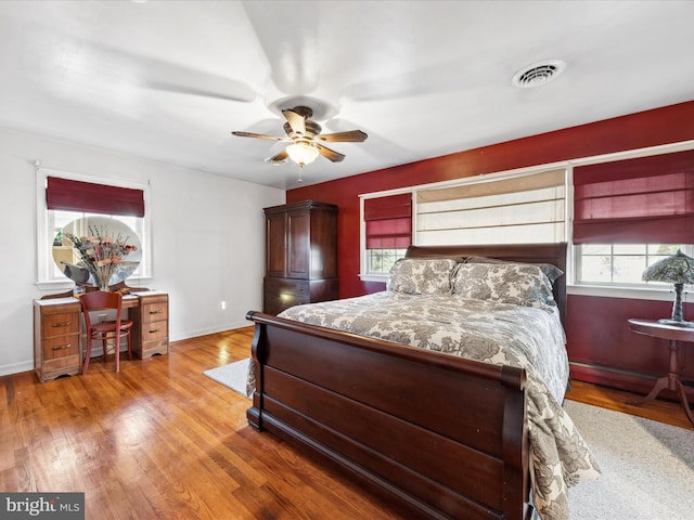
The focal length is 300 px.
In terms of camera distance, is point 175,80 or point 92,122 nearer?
point 175,80

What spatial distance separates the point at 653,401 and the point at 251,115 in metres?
4.28

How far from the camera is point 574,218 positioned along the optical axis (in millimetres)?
2990

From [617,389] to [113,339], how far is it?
5.58 m

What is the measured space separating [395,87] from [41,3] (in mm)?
2018

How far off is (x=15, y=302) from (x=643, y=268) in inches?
245

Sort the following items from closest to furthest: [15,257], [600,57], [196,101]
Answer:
[600,57], [196,101], [15,257]

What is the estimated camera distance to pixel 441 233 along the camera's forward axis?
12.7 feet

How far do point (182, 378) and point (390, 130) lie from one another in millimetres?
3263

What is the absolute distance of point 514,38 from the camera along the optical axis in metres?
1.73

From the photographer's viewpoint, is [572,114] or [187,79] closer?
[187,79]

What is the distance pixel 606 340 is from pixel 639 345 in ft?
0.73

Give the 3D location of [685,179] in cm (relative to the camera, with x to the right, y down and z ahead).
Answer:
(282, -67, 250)

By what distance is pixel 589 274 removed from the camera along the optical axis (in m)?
3.02

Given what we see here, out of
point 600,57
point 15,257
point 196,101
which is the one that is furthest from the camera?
point 15,257

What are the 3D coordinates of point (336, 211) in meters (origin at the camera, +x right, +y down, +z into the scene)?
(-0.17, -0.80, 4.95)

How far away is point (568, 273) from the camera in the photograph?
9.91 ft

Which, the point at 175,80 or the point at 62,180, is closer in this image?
the point at 175,80

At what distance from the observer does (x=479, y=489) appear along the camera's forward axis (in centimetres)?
123

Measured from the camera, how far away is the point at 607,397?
2660 millimetres

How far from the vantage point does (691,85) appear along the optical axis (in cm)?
225

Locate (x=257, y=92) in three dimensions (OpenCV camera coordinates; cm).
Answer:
(-68, -128, 230)

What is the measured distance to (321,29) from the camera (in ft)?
5.46
